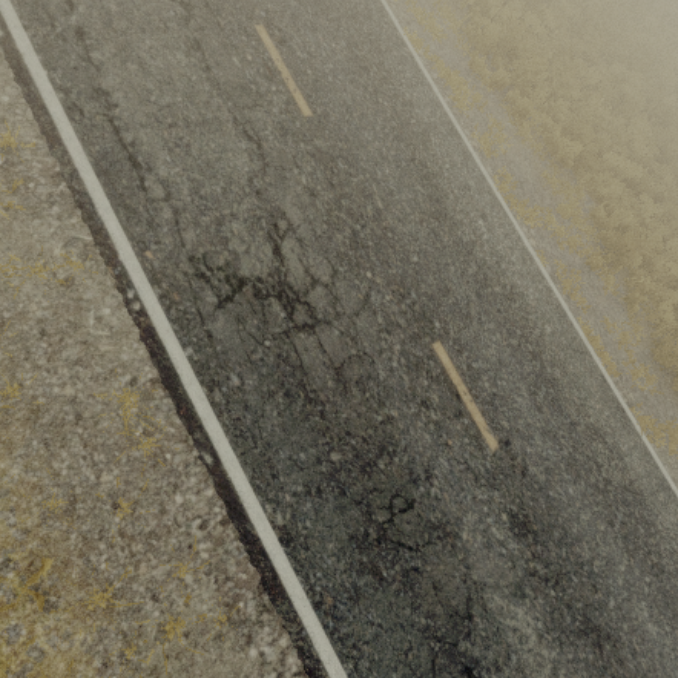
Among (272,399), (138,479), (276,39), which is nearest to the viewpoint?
(138,479)

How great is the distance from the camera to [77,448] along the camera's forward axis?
4824 millimetres

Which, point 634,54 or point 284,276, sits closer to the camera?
point 284,276

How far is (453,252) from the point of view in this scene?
27.9 feet

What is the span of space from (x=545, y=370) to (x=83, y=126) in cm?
792

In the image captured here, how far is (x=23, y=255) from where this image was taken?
5.15 metres

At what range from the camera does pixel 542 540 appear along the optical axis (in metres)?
7.33

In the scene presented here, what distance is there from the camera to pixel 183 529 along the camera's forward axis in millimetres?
5102

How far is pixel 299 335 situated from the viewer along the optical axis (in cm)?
640

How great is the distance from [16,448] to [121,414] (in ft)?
3.37

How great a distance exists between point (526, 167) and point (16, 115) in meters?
9.75

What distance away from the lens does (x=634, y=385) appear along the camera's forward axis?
33.5ft

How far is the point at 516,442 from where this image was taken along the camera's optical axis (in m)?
7.73

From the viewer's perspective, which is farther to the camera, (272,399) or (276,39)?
(276,39)

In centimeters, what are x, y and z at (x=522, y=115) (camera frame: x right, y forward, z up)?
(409, 1167, 507)

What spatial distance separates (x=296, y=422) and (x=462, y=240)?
470cm

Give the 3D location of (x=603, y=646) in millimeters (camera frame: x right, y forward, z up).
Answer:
(3641, 7260, -4299)

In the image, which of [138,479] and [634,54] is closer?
[138,479]

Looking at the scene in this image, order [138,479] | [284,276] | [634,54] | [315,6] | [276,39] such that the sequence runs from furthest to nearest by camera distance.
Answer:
[634,54]
[315,6]
[276,39]
[284,276]
[138,479]

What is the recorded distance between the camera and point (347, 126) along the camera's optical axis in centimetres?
819

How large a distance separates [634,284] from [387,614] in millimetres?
9562

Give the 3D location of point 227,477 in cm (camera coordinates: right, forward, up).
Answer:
(-127, 541, -156)

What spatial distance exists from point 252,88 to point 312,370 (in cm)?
446
